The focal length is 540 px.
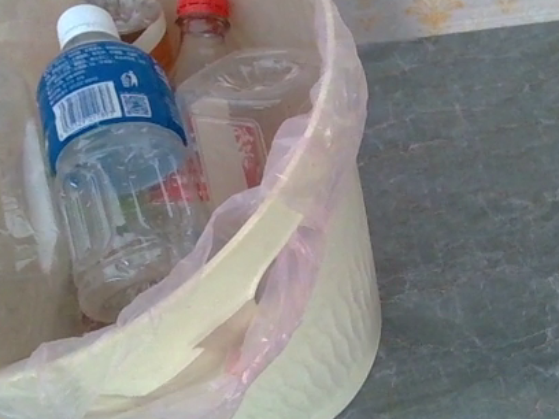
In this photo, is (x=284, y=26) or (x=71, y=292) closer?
(x=71, y=292)

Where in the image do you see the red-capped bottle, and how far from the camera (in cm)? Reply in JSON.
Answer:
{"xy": [200, 30], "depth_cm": 31.6}

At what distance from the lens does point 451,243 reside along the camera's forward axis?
469 mm

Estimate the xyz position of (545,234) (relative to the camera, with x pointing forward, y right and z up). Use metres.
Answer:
(0.449, 0.225, -0.022)

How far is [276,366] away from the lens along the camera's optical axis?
255 mm

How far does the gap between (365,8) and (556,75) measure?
20.8 cm

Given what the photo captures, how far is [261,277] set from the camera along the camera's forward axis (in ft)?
0.636

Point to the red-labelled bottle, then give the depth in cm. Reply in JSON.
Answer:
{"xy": [247, 114], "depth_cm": 22.5}

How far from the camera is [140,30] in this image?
31.1 cm

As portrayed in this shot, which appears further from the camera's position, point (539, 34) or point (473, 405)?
point (539, 34)

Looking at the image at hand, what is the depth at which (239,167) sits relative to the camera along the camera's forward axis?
0.233 m

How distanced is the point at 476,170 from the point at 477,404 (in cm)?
21.5

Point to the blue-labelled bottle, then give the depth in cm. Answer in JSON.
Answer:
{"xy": [111, 184], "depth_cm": 22.2}

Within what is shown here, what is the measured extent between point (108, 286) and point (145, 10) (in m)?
0.183

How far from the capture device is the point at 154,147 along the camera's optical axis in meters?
0.231

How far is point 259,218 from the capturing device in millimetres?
175

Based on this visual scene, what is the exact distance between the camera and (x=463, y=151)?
515 millimetres

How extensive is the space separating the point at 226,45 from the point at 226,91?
96mm

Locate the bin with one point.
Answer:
(303, 334)

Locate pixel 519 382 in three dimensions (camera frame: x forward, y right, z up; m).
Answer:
(0.394, 0.182, -0.131)

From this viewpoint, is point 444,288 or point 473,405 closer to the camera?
point 473,405
